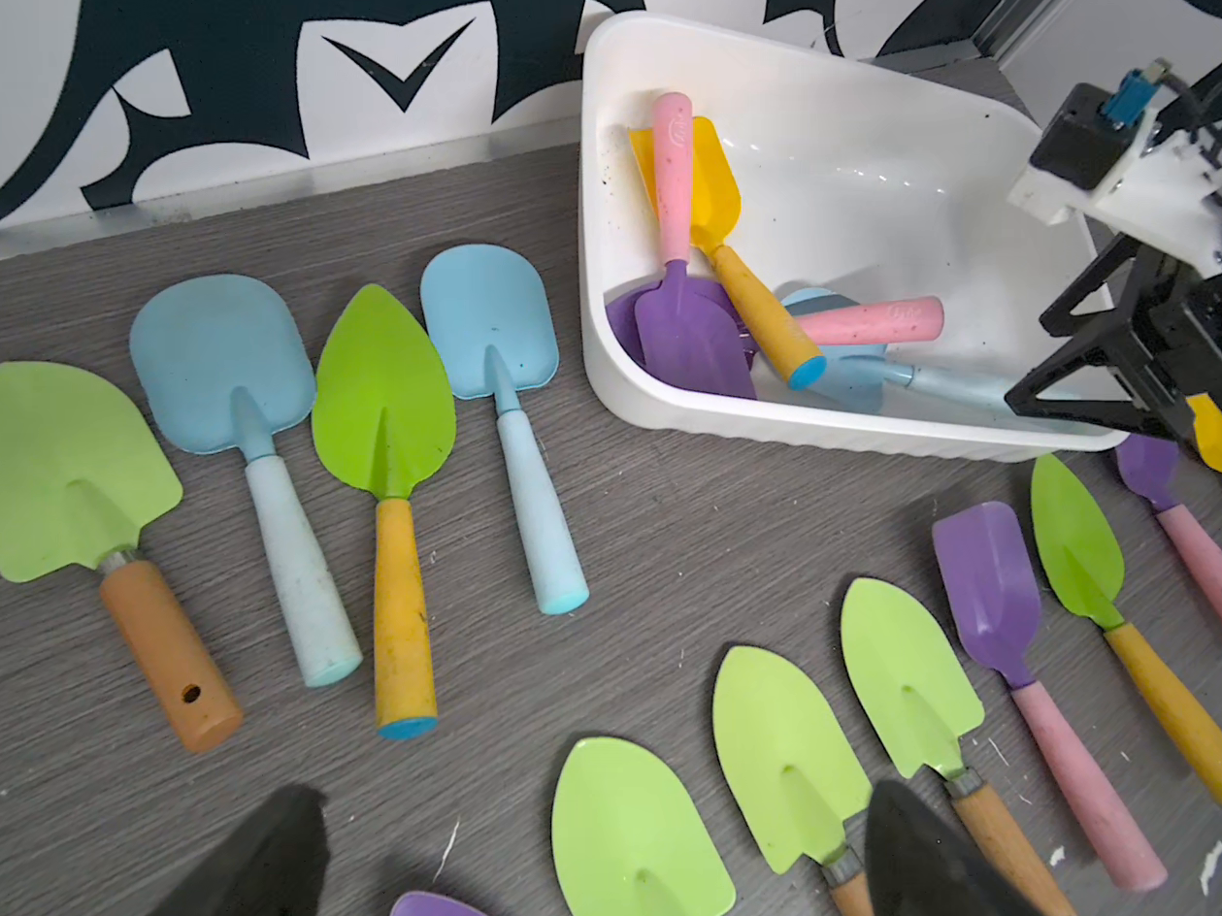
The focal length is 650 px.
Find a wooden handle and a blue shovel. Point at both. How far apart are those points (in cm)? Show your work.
Wooden handle: at (182, 674), depth ≈ 25.7 cm
Blue shovel: at (214, 343), depth ≈ 32.1 cm
Offset in the image plane ≈ 13.5 cm
Depth offset = 32.1 - 25.7 = 6.4 cm
Total distance = √(offset in the image plane² + depth offset²) = √(13.5² + 6.4²) = 14.9 cm
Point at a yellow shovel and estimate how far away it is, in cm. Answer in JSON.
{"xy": [790, 350], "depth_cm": 37.0}
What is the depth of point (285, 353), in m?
0.33
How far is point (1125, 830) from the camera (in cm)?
34.9
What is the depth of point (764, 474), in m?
0.40
